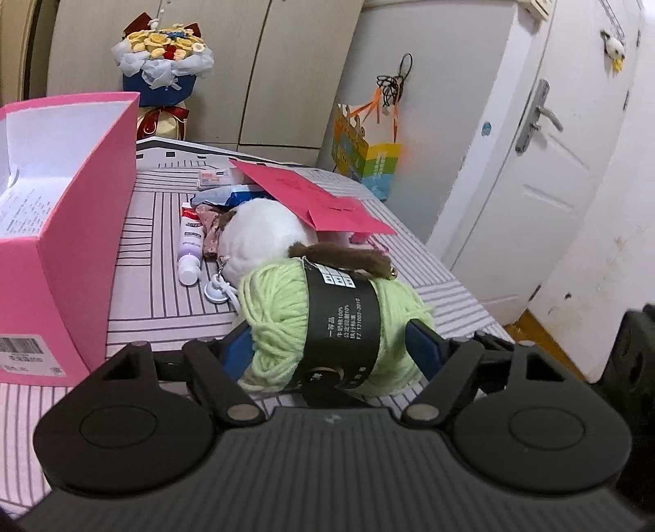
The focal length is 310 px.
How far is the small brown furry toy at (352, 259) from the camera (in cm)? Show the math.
Physical size ≈ 6.3 cm
Opposite edges: (288, 250), (392, 266)
Size in pixels = √((392 - 288)² + (266 - 250)²) = 105 px
Depth = focal length × physical size / size in pixels = 310 × 6.3 / 105 = 18.6 cm
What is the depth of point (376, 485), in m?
0.039
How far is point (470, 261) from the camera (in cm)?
88.4
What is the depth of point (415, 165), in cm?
78.0
